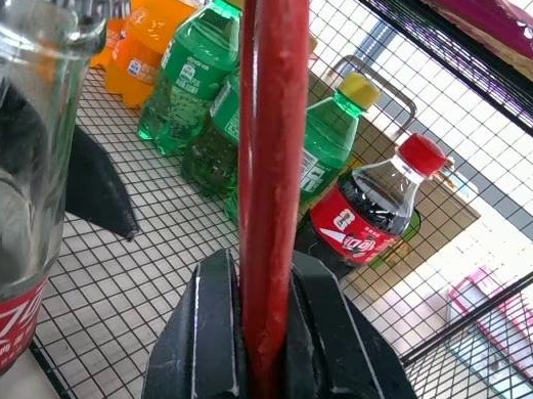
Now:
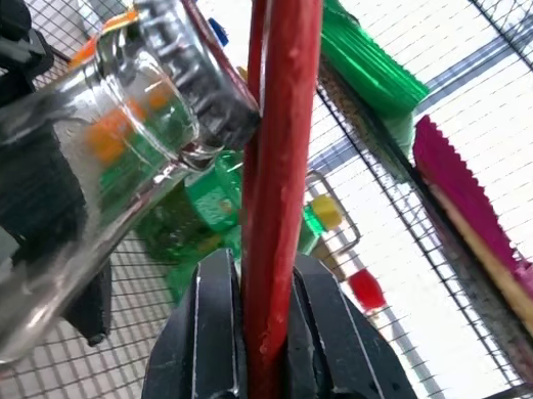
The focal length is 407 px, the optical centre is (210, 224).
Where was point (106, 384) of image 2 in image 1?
hidden
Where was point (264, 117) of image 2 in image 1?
on the gripper
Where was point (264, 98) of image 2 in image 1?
on the gripper
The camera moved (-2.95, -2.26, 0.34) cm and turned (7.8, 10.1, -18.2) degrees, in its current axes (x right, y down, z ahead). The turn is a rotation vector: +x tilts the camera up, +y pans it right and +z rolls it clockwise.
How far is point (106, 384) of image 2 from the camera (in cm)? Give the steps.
Same point in image 1: hidden, so can't triangulate
Depth by eye: about 26.3 cm
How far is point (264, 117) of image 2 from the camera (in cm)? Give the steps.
Same point in image 1: it moves with the camera, so can't triangulate
Depth by eye: about 6.0 cm
